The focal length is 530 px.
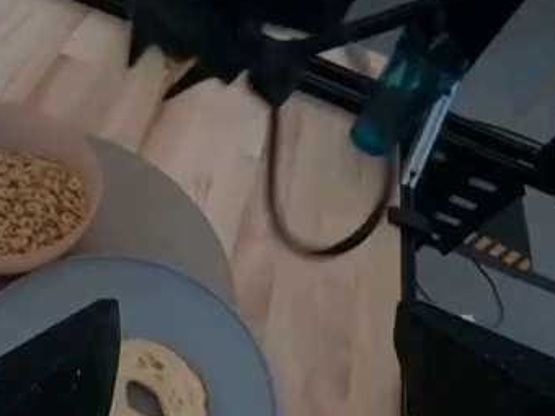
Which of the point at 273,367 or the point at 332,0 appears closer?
the point at 332,0

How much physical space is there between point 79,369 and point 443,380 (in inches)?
2.34

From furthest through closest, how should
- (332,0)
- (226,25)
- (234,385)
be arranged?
(234,385) → (226,25) → (332,0)

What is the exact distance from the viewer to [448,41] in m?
0.691

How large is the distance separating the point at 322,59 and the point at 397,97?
161mm

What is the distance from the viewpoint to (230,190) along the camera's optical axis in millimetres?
623

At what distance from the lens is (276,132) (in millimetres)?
720

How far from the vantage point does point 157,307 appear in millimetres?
483

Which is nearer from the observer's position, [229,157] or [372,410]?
[372,410]

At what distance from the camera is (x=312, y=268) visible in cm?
60.0

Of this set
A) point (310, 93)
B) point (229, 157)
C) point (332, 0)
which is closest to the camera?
point (332, 0)

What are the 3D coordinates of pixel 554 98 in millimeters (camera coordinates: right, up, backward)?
(1563, 618, -3228)

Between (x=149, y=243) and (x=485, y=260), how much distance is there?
75.78 inches

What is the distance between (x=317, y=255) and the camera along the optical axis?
61.4cm

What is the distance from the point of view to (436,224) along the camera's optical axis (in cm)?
93.6

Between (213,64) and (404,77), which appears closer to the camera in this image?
(213,64)

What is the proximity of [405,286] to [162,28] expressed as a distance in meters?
0.430

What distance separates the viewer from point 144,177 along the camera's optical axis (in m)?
0.580

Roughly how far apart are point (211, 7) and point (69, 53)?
1.336ft

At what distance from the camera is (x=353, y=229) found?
2.182 feet

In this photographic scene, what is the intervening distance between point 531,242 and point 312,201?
2.031 m

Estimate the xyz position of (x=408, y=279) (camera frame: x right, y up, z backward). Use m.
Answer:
(0.155, -0.087, -0.649)

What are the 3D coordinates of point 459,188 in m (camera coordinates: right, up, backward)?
(0.286, 0.030, -0.880)
